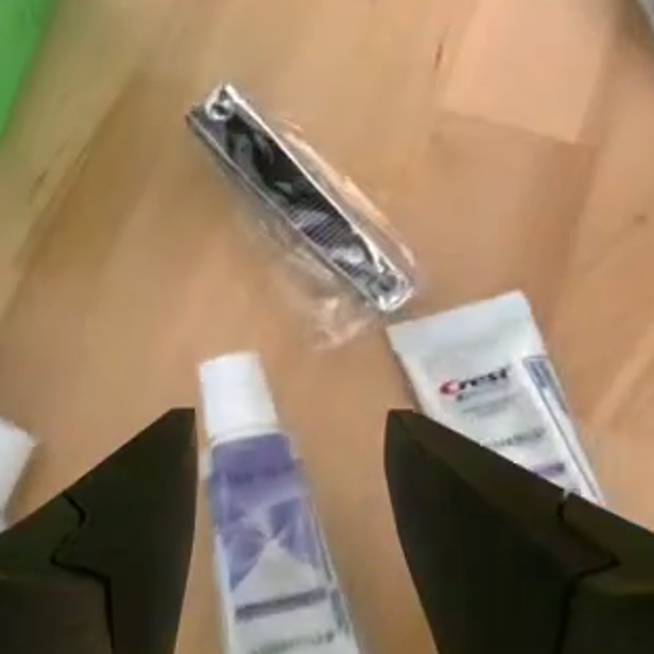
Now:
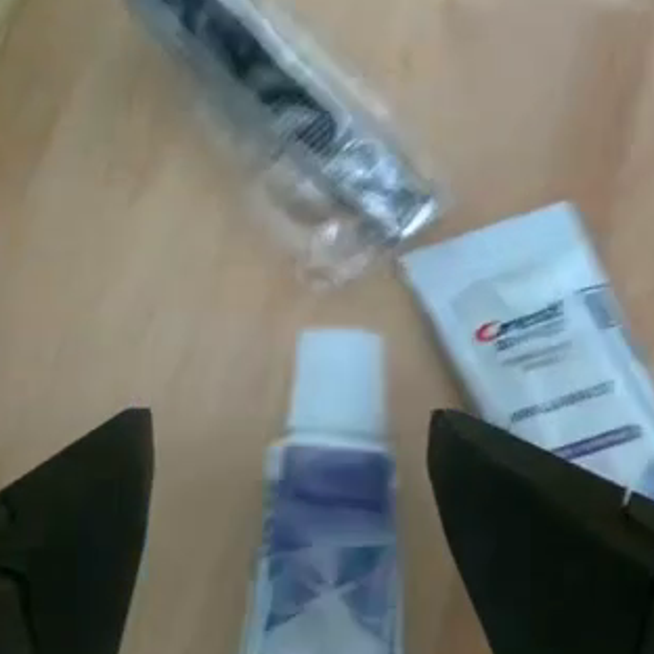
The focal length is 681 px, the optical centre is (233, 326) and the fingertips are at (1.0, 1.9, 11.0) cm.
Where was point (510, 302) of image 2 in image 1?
[469, 366]
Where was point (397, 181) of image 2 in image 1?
[384, 269]
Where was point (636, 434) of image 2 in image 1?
[560, 469]
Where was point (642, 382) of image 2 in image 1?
[567, 430]
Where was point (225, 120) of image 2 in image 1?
[255, 218]
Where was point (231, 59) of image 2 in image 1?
[261, 173]
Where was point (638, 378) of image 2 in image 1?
[564, 426]
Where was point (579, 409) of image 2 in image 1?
[516, 448]
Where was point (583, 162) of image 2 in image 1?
[536, 260]
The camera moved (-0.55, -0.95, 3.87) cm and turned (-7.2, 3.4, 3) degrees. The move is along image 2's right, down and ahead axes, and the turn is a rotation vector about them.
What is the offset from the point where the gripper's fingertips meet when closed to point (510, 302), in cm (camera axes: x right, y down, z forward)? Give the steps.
In image 1: (469, 366)
Lens distortion: small
Corrected for the turn = (469, 366) rotated by (7.2, -3.4, -3) degrees = (424, 269)
Disparity in x = 424 - 510 = -86 px
Pixels from centre = 424 - 233 = 191 px
Depth = (focal length * move right - pixels from centre * move ahead) / disparity = (681 * (-0.55) - 191 * 3.87) / (-86) = (-374.55 - 739.17) / (-86) = -1113.72 / (-86) = 13.0 cm
Right of the camera = (x - centre x) * depth / focal length = (510 - 233) * 13.0 / 681 = 5.3 cm
Down from the camera = (y - centre y) * depth / focal length = (302 - 326) * 13.0 / 681 = -0.5 cm
Offset = (right, down, depth) - fingertips = (5.3, -0.5, 13.0) - (1.0, 1.9, 11.0) = (4.3, -2.4, 2.0) cm
Is that point where the fingertips would close? no
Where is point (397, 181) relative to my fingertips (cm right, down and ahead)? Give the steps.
In image 1: (384, 269)
Lens distortion: small
Corrected for the turn = (384, 269) rotated by (7.2, -3.4, -3) degrees = (339, 176)
Disparity in x = 339 - 397 = -58 px
Pixels from centre = 339 - 233 = 106 px
Depth = (focal length * move right - pixels from centre * move ahead) / disparity = (681 * (-0.55) - 106 * 3.87) / (-58) = (-374.55 - 410.22) / (-58) = -784.77 / (-58) = 13.5 cm
Right of the camera = (x - centre x) * depth / focal length = (397 - 233) * 13.5 / 681 = 3.3 cm
Down from the camera = (y - centre y) * depth / focal length = (181 - 326) * 13.5 / 681 = -2.9 cm
Offset = (right, down, depth) - fingertips = (3.3, -2.9, 13.5) - (1.0, 1.9, 11.0) = (2.3, -4.8, 2.5) cm
Is that point where the fingertips would close? no
